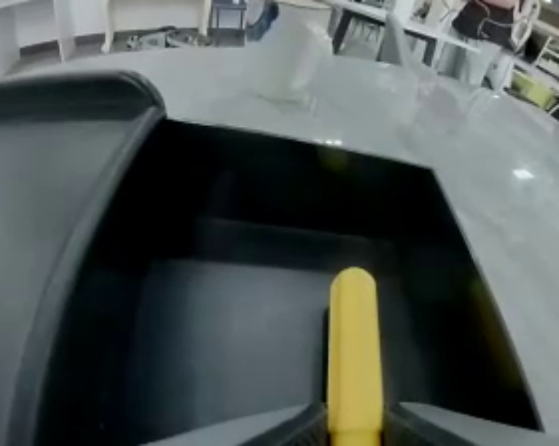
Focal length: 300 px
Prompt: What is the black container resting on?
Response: A shiny, light grey surface

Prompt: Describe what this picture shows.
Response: A gripper holds a long yellow object with a rounded end over an open black container on a shiny light grey surface, with furniture and part of a person in the background.

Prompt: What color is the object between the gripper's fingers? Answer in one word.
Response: Yellow

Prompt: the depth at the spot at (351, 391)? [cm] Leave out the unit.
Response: 8.9

